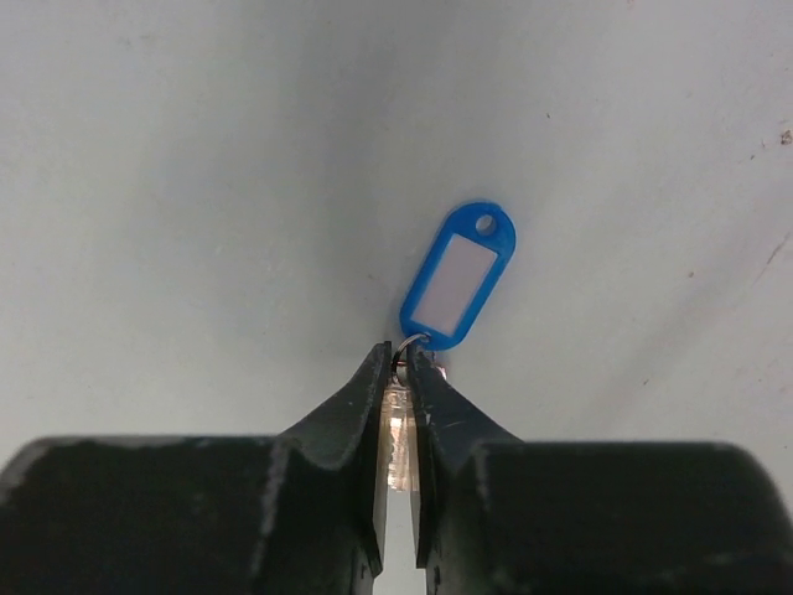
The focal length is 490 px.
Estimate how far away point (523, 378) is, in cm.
16.5
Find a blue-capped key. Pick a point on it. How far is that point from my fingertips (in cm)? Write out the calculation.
Where the fingertips would meet: pixel (398, 355), depth ≈ 14.9 cm
Blue-capped key: pixel (472, 248), depth ≈ 14.5 cm
Ahead = object depth - fingertip depth = 14.5 - 14.9 = -0.4 cm
Right of the fingertips ≈ 2.2 cm
Down from the fingertips ≈ -3.2 cm
Distance = √(ahead² + right² + down²) = √((-0.4)² + 2.2² + (-3.2)²) = 3.9 cm
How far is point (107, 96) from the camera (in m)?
0.121
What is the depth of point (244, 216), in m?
0.135
